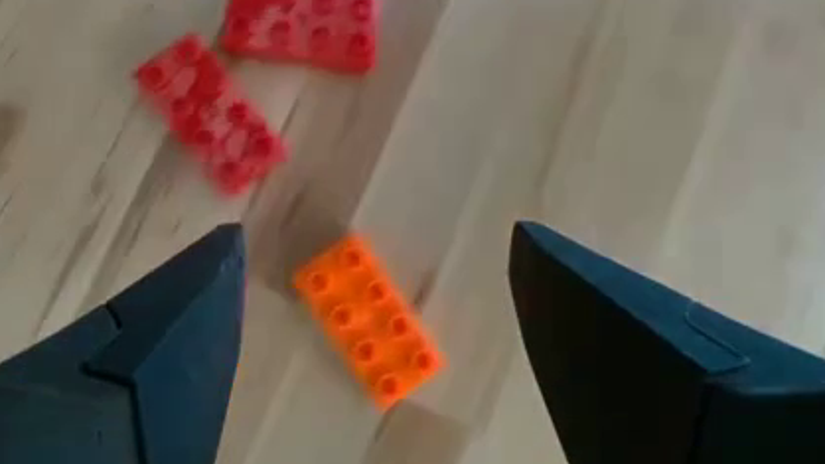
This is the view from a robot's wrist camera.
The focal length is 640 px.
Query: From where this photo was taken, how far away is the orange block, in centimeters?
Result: 25.1 cm.
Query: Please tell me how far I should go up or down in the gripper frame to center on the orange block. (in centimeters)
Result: 9.7 cm down.
